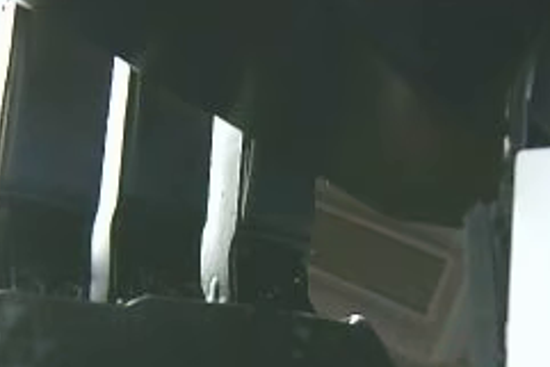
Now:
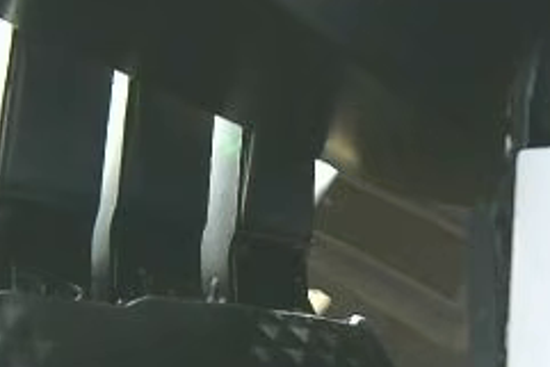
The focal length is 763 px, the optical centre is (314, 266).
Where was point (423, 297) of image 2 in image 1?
[395, 312]
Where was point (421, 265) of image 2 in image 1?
[391, 280]
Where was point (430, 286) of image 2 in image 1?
[401, 300]
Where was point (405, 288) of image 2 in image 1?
[376, 304]
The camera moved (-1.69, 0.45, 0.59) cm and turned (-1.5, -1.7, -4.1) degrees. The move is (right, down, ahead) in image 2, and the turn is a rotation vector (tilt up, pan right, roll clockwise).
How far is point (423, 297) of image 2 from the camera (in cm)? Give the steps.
Same point in image 1: (395, 312)
Lens distortion: small
Without the rotation = (395, 312) rotated by (1.5, 1.7, 4.1) degrees = (415, 299)
Shift in x = 415 - 423 = -8 px, too small to triangulate
Estimated depth ≈ 186.6 cm
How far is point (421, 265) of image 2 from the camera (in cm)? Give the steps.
Same point in image 1: (391, 280)
Lens distortion: small
Without the rotation = (391, 280) rotated by (1.5, 1.7, 4.1) degrees = (413, 266)
Shift in x = 413 - 421 = -8 px, too small to triangulate
Estimated depth ≈ 185.9 cm
